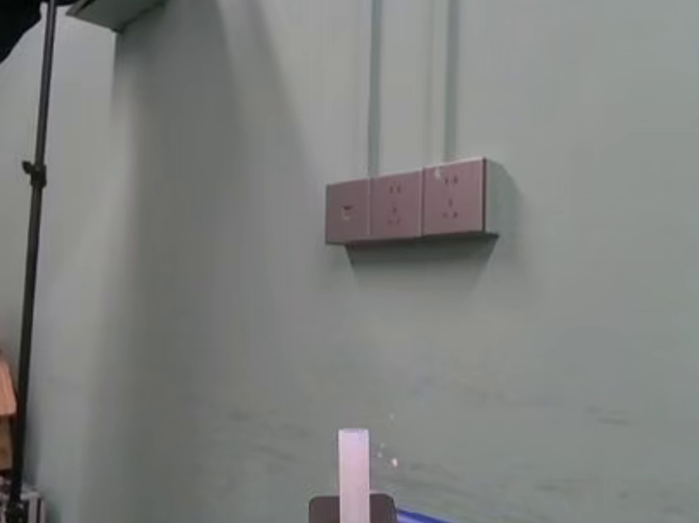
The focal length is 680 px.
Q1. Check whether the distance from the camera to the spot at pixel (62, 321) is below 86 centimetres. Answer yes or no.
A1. no

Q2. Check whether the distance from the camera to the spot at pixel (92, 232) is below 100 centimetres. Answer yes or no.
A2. no

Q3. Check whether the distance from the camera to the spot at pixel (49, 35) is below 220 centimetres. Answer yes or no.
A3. yes

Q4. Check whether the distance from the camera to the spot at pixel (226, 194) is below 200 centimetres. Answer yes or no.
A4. yes

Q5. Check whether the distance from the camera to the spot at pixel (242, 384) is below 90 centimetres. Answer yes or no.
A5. no

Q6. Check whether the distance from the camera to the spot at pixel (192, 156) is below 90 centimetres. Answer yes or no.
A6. no

